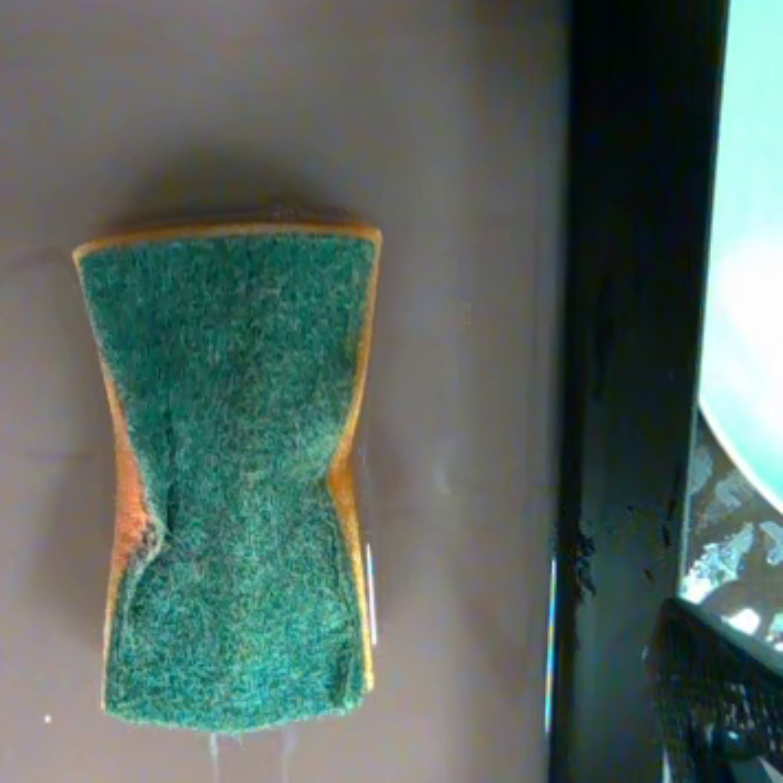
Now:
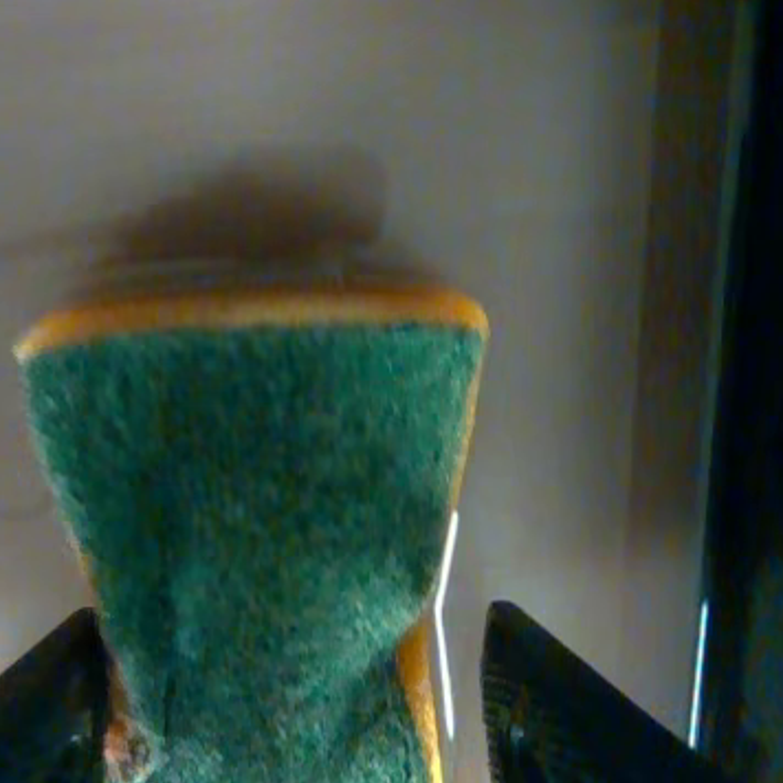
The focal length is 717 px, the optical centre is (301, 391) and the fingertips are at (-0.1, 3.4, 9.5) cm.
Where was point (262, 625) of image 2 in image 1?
[232, 432]
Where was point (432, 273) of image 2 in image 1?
[345, 214]
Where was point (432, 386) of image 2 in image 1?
[340, 273]
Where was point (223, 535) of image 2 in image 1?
[207, 374]
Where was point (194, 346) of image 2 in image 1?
[188, 247]
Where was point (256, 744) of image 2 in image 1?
[228, 519]
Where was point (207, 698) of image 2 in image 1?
[196, 493]
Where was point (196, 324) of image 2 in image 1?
[189, 235]
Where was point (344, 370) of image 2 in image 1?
[282, 260]
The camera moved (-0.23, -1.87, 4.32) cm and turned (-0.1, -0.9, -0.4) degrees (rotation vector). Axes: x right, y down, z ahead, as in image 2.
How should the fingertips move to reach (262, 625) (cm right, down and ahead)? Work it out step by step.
Same point in image 1: (232, 432)
Lens distortion: small
Corrected for the turn = (232, 432) rotated by (0.1, 0.9, 0.4) degrees = (243, 430)
Shift in y = 430 − 625 = -195 px
Pixels from centre = 430 − 391 = 39 px
Depth = (focal length × move down − pixels from centre × move ahead) / shift = (717 × (-1.87) − 39 × 4.32) / (-195) = (-1340.79 − 168.48) / (-195) = -1509.27 / (-195) = 7.7 cm
Right of the camera = (x − centre x) × depth / focal length = (262 − 301) × 7.7 / 717 = -0.4 cm
Down from the camera = (y − centre y) × depth / focal length = (625 − 391) × 7.7 / 717 = 2.5 cm
Offset = (right, down, depth) − fingertips = (-0.4, 2.5, 7.7) − (-0.1, 3.4, 9.5) = (-0.3, -0.9, -1.8) cm
Between the fingers? maybe
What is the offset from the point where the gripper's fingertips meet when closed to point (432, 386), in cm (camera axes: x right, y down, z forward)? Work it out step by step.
Same point in image 1: (340, 273)
Lens distortion: small
Corrected for the turn = (340, 273) rotated by (0.1, 0.9, 0.4) degrees = (352, 272)
Shift in y = 272 − 386 = -114 px
Pixels from centre = 272 − 391 = -119 px
Depth = (focal length × move down − pixels from centre × move ahead) / shift = (717 × (-1.87) − (-119) × 4.32) / (-114) = (-1340.79 − (-514.08)) / (-114) = -826.71 / (-114) = 7.3 cm
Right of the camera = (x − centre x) × depth / focal length = (432 − 301) × 7.3 / 717 = 1.3 cm
Down from the camera = (y − centre y) × depth / focal length = (386 − 391) × 7.3 / 717 = -0.1 cm
Offset = (right, down, depth) − fingertips = (1.3, -0.1, 7.3) − (-0.1, 3.4, 9.5) = (1.4, -3.5, -2.2) cm
Between the fingers? no
